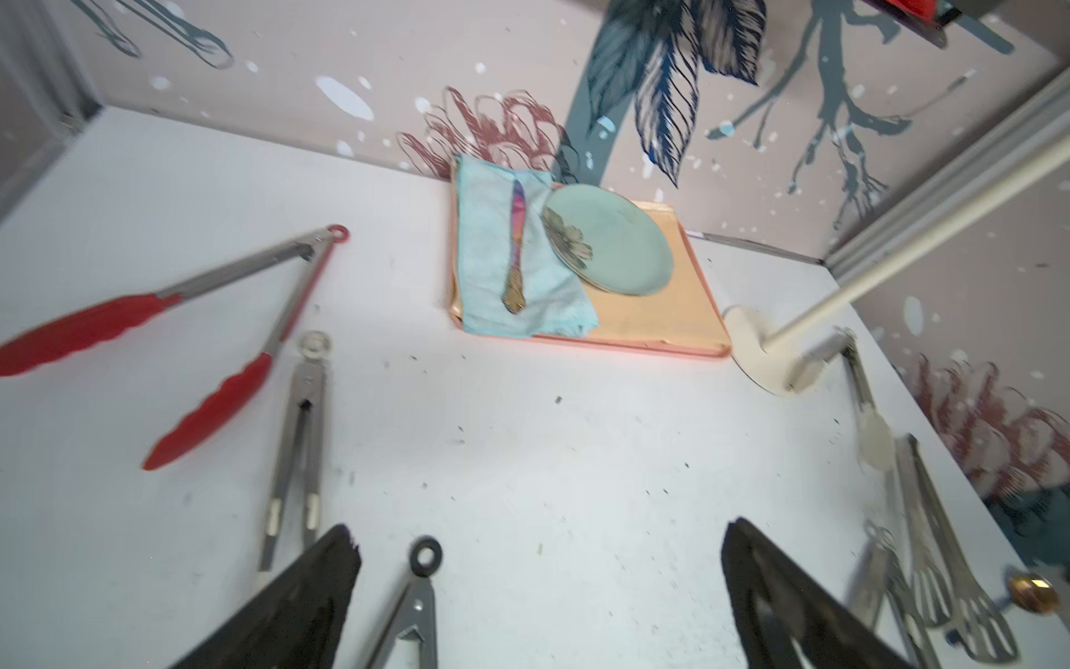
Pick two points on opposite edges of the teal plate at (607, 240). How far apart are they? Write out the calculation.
True size: about 19.6 cm
Edge pixels: (551, 195), (664, 286)
Apparent size = sqrt((664 - 551)^2 + (286 - 195)^2) = 145 px
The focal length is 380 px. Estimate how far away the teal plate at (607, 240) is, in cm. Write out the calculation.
Distance = focal length * true size / apparent size = 380 * 19.6 / 145 = 51.4 cm
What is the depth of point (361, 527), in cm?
27.5
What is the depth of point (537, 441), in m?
0.356
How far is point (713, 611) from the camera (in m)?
0.327
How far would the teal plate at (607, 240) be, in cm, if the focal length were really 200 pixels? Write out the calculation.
Distance = focal length * true size / apparent size = 200 * 19.6 / 145 = 27.0 cm
